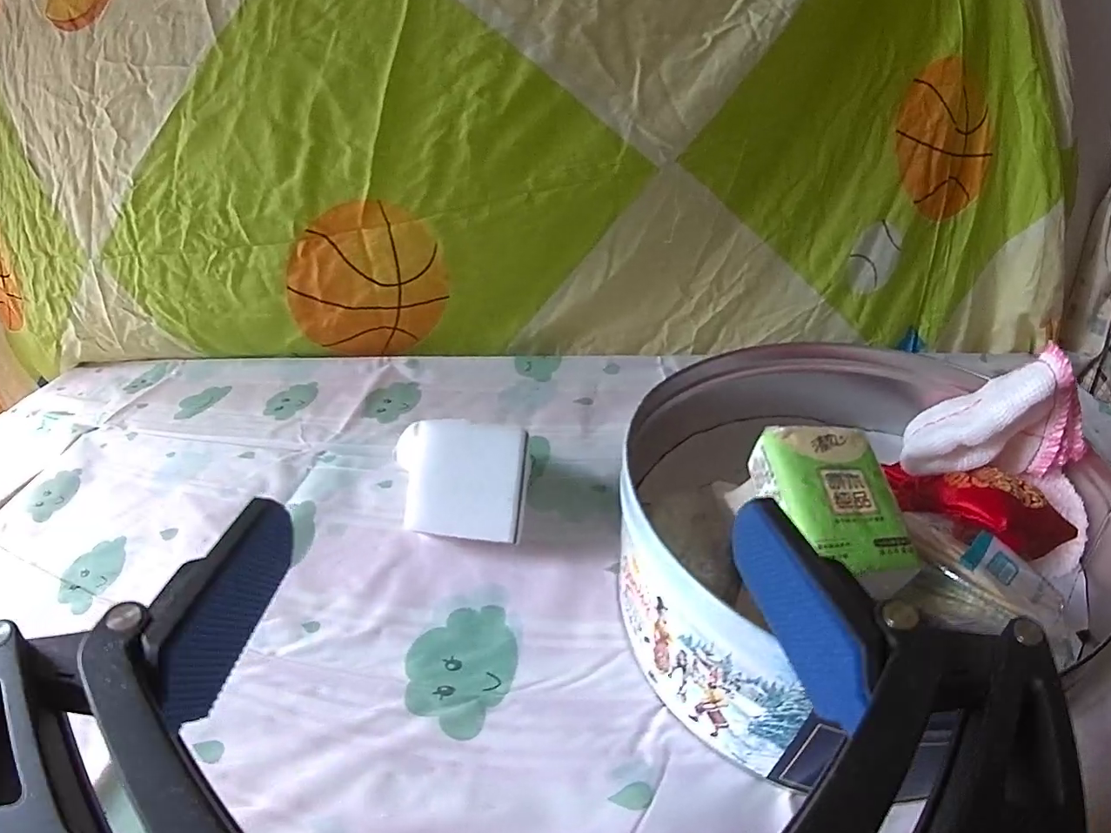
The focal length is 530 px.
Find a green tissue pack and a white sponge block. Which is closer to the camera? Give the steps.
Green tissue pack: at (840, 496), depth ≈ 15.4 cm
White sponge block: at (466, 479), depth ≈ 24.8 cm
Depths: 15.4 < 24.8
Closer to the camera: green tissue pack
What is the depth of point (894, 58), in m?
0.333
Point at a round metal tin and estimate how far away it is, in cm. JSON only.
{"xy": [701, 653], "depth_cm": 13.6}
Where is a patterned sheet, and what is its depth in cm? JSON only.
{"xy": [484, 61], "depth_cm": 35.5}
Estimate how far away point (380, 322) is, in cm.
46.0
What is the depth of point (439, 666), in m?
0.186
